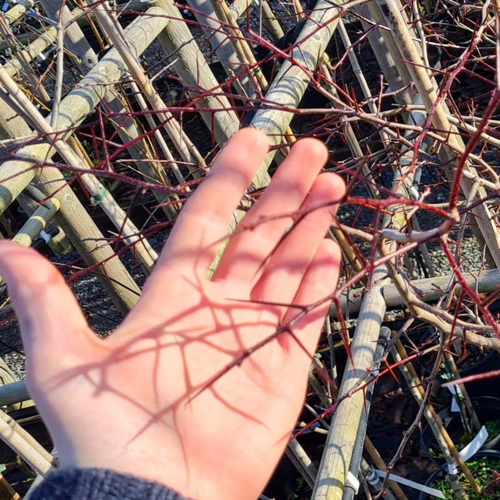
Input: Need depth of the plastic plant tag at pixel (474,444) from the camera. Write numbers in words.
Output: two hundred twenty-eight centimetres
